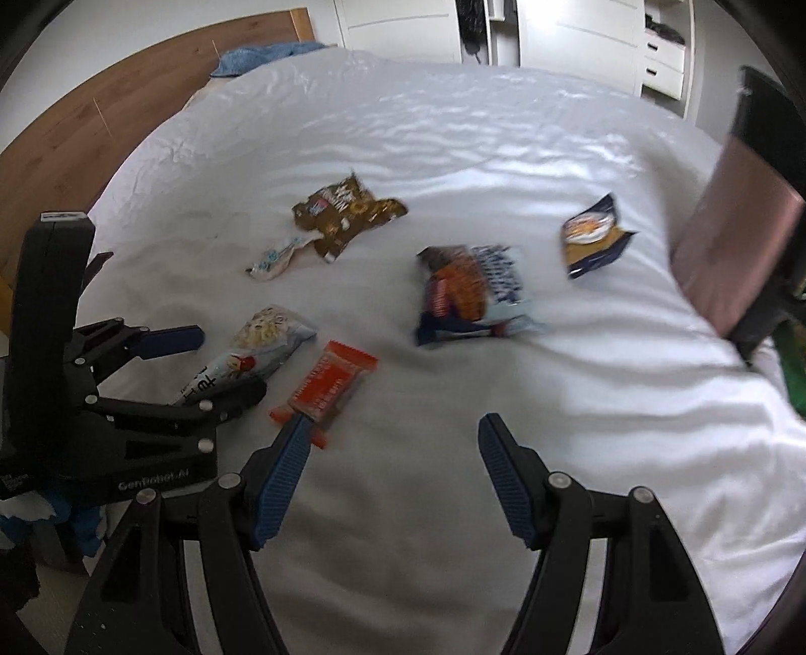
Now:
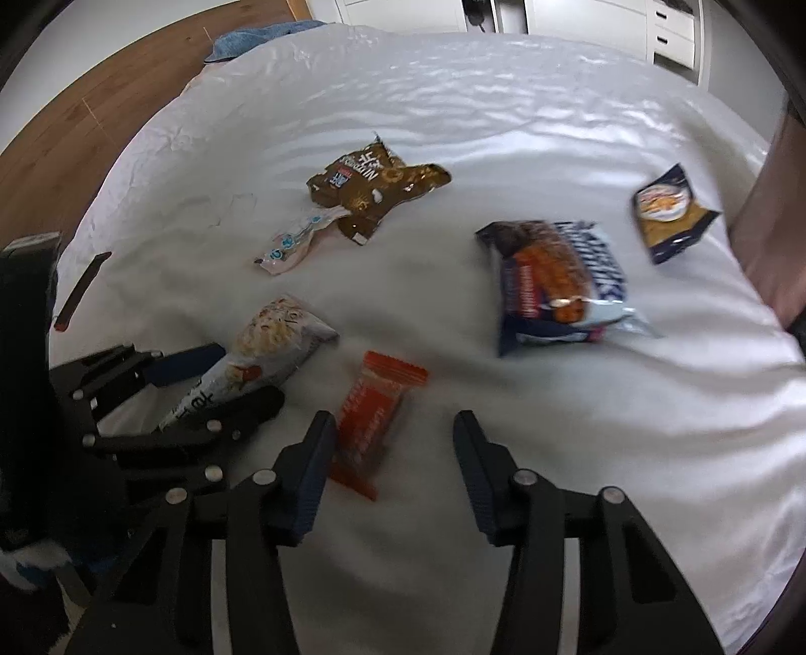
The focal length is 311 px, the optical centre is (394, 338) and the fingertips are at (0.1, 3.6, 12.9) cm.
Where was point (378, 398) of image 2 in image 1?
[338, 372]
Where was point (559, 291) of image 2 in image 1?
[463, 297]
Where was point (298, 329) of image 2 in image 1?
[284, 329]
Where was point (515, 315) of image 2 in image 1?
[428, 315]
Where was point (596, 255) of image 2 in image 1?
[500, 270]
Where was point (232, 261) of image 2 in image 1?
[227, 269]
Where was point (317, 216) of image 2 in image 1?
[297, 237]
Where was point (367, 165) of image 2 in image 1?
[341, 197]
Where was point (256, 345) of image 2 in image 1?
[251, 340]
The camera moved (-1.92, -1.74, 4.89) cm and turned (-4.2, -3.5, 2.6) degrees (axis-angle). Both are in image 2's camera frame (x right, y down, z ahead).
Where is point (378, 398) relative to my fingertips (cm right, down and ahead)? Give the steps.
In image 1: (338, 372)
Lens distortion: small
With the camera's turn undone = (338, 372) rotated by (4.2, 3.5, -2.6) degrees = (359, 351)
Shift in y = 351 - 398 = -47 px
Pixels from centre = 351 - 338 = 13 px
Depth = (focal length · move down - pixels from centre · move ahead) / shift = (311 · (-1.74) - 13 · 4.89) / (-47) = (-541.14 - 63.57) / (-47) = -604.71 / (-47) = 12.9 cm
Right of the camera = (x - centre x) · depth / focal length = (378 - 394) · 12.9 / 311 = -0.7 cm
Down from the camera = (y - centre y) · depth / focal length = (398 - 338) · 12.9 / 311 = 2.5 cm
Offset = (right, down, depth) - fingertips = (-0.7, 2.5, 12.9) - (0.1, 3.6, 12.9) = (-0.8, -1.1, 0.0) cm
Between the fingers? maybe
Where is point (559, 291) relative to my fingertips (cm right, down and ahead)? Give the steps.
In image 1: (463, 297)
Lens distortion: too large to triangulate
Depth by eye ≈ 10.9 cm
Right of the camera ≈ 6.5 cm
Down from the camera ≈ -1.9 cm
Offset = (right, down, depth) - fingertips = (6.5, -1.9, 10.9) - (0.1, 3.6, 12.9) = (6.4, -5.5, -2.0) cm
Between the fingers? no
